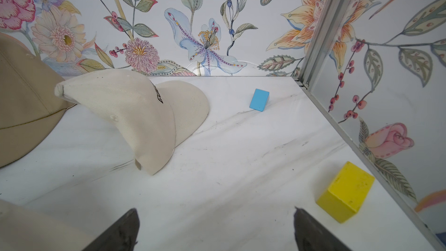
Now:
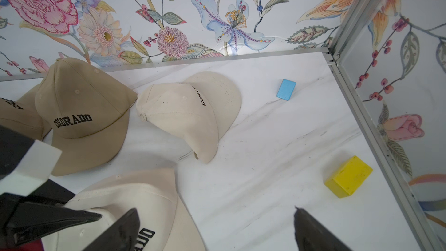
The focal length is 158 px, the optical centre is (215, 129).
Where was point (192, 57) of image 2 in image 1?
[162, 74]
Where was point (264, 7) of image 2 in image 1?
[235, 31]
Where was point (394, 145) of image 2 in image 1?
[384, 164]
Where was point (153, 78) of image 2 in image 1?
hidden
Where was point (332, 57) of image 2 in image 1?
[302, 84]
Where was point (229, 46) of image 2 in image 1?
[202, 66]
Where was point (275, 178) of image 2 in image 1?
[249, 195]
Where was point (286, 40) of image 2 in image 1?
[258, 67]
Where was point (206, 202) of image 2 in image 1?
hidden
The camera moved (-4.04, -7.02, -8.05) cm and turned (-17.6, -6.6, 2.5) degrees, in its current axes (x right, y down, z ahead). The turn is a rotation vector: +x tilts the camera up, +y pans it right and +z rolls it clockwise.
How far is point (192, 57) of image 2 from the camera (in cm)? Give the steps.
Same point in image 1: (162, 74)
Lens distortion: small, but non-square pixels can throw off triangulation
Depth ≈ 49.2 cm
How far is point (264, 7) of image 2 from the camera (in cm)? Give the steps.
Same point in image 1: (235, 31)
Lens distortion: small, but non-square pixels can throw off triangulation
Depth ≈ 39.4 cm
